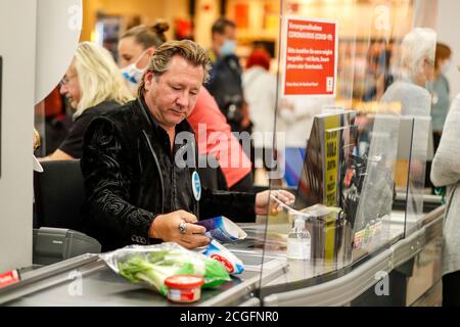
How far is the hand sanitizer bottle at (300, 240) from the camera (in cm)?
277.1
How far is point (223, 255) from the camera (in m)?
2.520
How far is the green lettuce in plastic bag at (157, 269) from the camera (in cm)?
228.7
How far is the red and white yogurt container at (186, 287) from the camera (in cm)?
217.0
